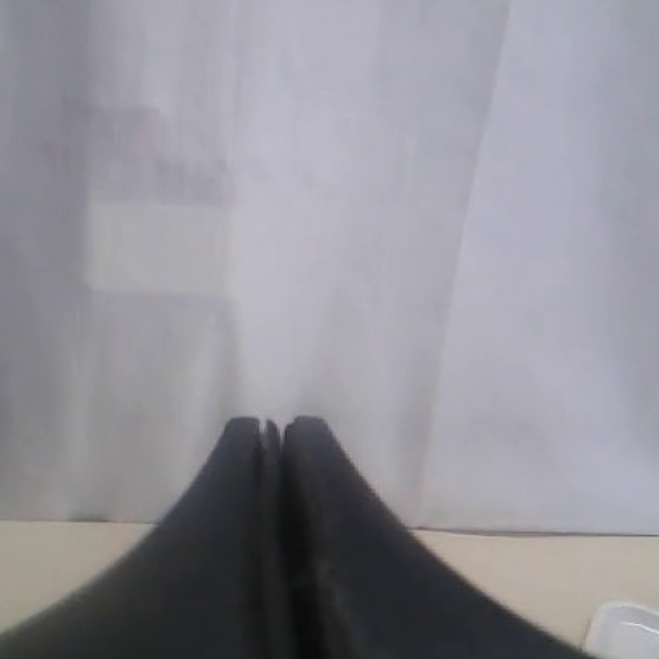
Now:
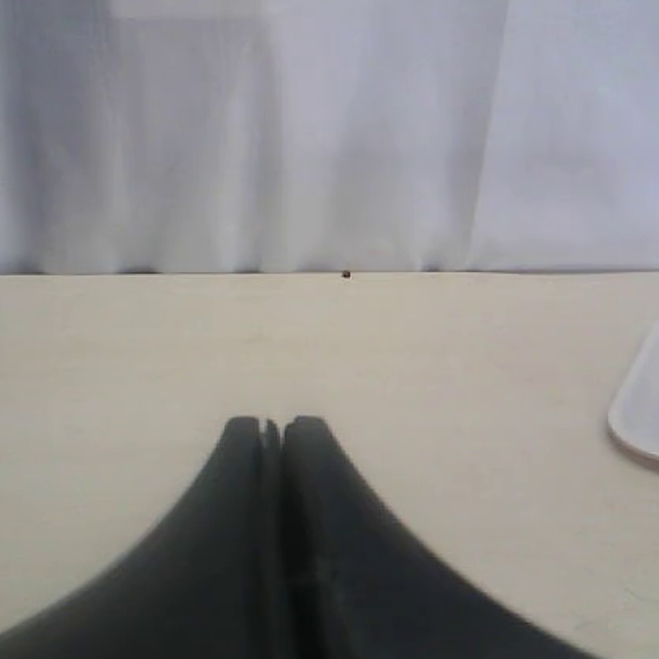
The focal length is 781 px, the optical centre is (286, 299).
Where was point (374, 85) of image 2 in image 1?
[331, 356]
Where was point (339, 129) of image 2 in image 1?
[297, 393]
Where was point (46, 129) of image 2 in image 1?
[13, 383]
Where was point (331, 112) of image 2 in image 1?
[290, 377]
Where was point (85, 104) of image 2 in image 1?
[54, 361]
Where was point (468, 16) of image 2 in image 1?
[418, 302]
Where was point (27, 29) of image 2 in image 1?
[6, 295]
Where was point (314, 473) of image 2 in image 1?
on the gripper
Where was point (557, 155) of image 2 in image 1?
[502, 425]
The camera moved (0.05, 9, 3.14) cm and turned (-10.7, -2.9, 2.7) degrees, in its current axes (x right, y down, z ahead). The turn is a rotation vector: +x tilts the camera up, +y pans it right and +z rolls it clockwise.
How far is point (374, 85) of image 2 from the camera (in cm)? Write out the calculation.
In image 1: (331, 356)
Lens distortion: small
With the camera's turn undone = (331, 356) rotated by (10.7, 2.9, -2.7) degrees = (370, 206)
Shift in y = 206 − 85 = 121 px
Pixels from centre = 206 − 299 = -93 px
Depth = (focal length × move down − pixels from centre × move ahead) ÷ shift = (781 × 9 − (-93) × 3.14) ÷ 121 = (7029 − (-292.02)) ÷ 121 = 7321.02 ÷ 121 = 60.5 cm
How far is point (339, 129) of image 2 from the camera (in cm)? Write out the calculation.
In image 1: (297, 393)
Lens distortion: small
With the camera's turn undone = (297, 393) rotated by (10.7, 2.9, -2.7) degrees = (338, 245)
Shift in y = 245 − 129 = 116 px
Pixels from centre = 245 − 299 = -54 px
Depth = (focal length × move down − pixels from centre × move ahead) ÷ shift = (781 × 9 − (-54) × 3.14) ÷ 116 = (7029 − (-169.56)) ÷ 116 = 7198.56 ÷ 116 = 62.1 cm
